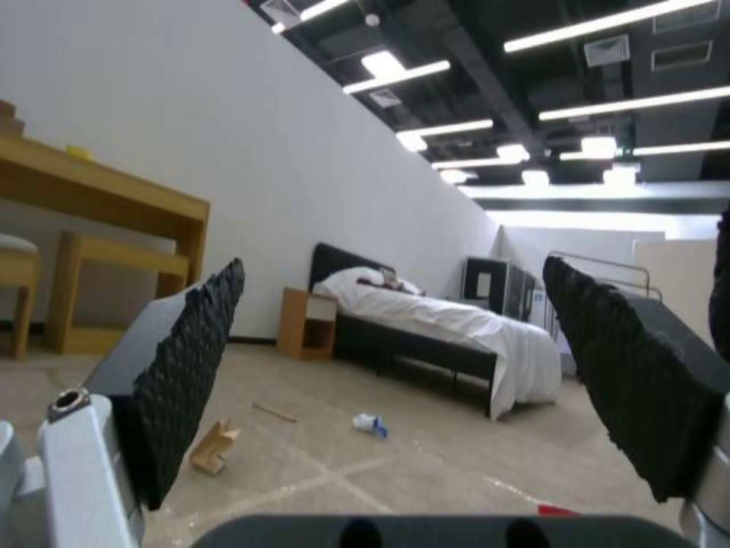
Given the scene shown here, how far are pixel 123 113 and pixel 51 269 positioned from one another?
0.838 m

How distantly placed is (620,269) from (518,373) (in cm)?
363.7

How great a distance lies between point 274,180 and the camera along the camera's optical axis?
326.5cm

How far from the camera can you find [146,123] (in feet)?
8.125

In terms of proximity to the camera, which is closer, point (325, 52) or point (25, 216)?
point (25, 216)

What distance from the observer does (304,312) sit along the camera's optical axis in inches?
117.78

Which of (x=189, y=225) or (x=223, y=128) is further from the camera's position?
(x=223, y=128)

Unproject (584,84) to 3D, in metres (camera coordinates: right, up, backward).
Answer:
(3.512, 2.262, -5.962)

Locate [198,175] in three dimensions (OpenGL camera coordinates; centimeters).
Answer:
(-126.2, 54.1, -276.5)

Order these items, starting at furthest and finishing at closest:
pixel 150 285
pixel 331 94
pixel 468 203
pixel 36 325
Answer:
pixel 468 203 → pixel 331 94 → pixel 150 285 → pixel 36 325

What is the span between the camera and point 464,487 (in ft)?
4.432

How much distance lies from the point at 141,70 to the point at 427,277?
3828 millimetres

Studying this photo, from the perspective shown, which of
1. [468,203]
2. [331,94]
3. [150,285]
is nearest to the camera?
[150,285]

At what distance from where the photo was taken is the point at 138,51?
2.416m

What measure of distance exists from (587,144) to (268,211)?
6422 mm

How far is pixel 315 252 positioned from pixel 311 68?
1.312 meters

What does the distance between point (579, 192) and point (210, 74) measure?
7.539 m

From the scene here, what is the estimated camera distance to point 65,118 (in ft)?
7.087

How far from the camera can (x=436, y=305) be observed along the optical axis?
9.167 ft

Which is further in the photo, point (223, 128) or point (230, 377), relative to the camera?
point (223, 128)

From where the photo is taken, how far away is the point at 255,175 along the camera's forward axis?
3.126 metres

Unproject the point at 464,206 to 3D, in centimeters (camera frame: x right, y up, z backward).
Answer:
(158.9, 79.2, -600.2)

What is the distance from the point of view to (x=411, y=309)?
290.2 centimetres
